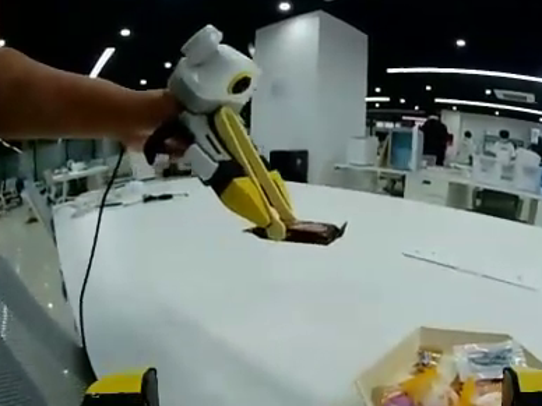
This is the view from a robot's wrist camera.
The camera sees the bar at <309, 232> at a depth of 251 mm.
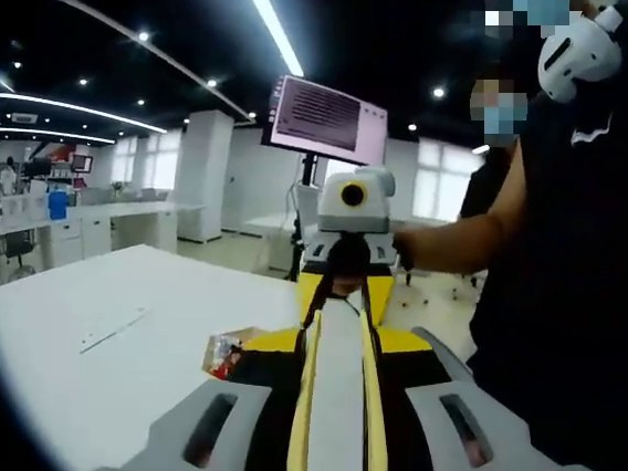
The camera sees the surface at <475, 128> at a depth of 3415 mm.
